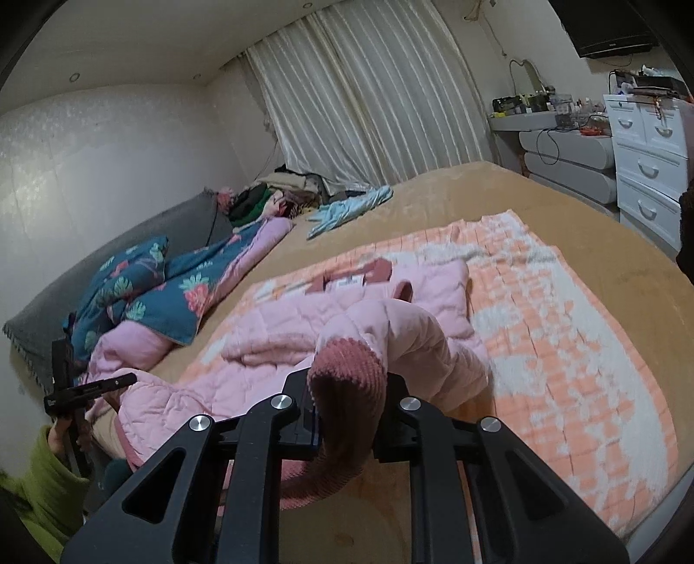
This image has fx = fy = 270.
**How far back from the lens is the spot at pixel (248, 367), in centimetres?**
51.2 cm

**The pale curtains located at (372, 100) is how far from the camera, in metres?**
2.275 m

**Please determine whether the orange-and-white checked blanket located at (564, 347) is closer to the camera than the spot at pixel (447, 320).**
Yep

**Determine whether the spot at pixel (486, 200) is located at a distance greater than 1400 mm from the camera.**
Nope

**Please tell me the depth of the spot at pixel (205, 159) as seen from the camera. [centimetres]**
241.8 cm

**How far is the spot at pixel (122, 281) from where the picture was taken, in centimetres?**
84.5 cm

